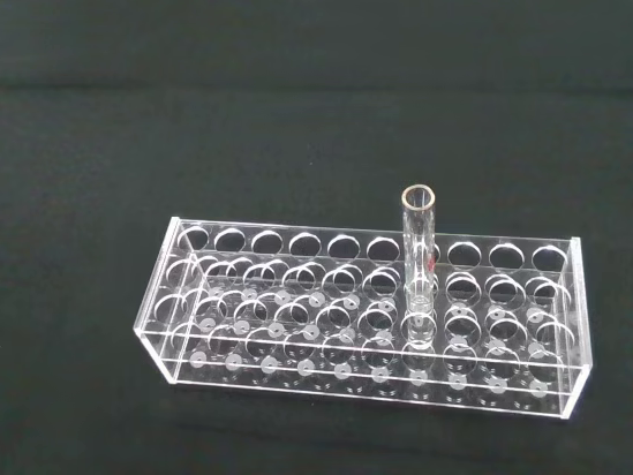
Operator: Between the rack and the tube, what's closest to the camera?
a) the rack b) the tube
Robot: b
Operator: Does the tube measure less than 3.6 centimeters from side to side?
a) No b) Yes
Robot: b
